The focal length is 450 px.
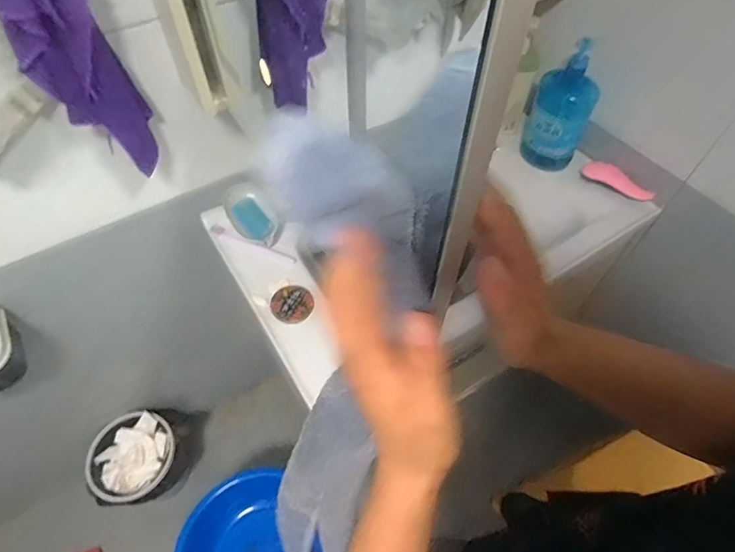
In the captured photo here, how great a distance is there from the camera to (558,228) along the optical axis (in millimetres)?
1001

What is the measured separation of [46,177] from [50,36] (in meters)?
0.24

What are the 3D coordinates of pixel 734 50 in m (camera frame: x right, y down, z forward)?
(0.552, -0.339, 0.689)

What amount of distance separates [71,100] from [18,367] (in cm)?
50.1

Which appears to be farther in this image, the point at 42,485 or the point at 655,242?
the point at 42,485

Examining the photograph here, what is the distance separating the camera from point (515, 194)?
1.02m

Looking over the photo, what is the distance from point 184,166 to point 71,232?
0.719ft

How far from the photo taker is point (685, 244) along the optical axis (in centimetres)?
89.1

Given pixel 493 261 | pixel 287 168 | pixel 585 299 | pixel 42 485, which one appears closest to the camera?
pixel 287 168

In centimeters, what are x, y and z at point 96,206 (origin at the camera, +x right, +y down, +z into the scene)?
(-45.9, -11.6, 75.2)

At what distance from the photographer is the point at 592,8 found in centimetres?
87.5

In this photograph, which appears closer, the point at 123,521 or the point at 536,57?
the point at 536,57

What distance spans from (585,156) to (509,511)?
0.72m

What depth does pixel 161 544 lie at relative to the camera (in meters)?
1.29

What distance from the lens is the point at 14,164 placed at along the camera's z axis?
631 mm

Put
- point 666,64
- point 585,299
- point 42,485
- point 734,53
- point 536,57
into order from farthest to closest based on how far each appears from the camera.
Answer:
point 42,485, point 585,299, point 536,57, point 666,64, point 734,53

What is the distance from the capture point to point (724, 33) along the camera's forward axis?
0.70 meters

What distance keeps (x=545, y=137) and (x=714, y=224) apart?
0.35 meters

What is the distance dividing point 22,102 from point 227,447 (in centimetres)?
114.0

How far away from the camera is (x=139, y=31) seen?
0.61 meters

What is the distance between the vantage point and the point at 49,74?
54.4cm

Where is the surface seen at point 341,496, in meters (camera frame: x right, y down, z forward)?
(-0.024, 0.198, 0.405)

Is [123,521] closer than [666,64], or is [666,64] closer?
[666,64]
